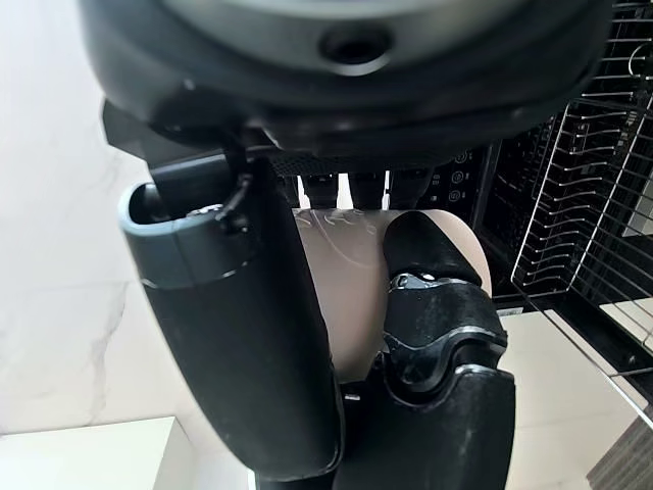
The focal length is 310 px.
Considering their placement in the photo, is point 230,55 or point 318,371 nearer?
point 230,55

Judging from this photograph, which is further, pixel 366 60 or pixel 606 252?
pixel 606 252

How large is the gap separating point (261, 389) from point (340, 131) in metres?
0.053

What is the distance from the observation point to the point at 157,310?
0.056 meters

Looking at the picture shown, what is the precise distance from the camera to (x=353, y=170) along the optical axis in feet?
0.283

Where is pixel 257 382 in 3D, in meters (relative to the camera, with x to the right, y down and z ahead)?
(-0.014, 0.026, 0.063)

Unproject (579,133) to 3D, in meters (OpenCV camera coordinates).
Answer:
(0.343, -0.169, 0.411)

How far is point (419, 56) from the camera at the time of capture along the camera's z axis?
0.041 m

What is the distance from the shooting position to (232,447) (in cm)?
7.0

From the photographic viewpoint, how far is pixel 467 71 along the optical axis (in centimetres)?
4.3

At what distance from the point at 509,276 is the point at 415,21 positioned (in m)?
0.559

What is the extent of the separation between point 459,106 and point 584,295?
1.920 ft

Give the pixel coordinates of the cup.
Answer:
[348,276]

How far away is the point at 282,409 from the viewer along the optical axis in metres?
0.067

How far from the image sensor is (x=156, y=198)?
0.184 feet

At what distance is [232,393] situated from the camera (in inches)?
2.50

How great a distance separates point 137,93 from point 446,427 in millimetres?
89

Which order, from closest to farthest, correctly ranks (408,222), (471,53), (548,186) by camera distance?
1. (471,53)
2. (408,222)
3. (548,186)
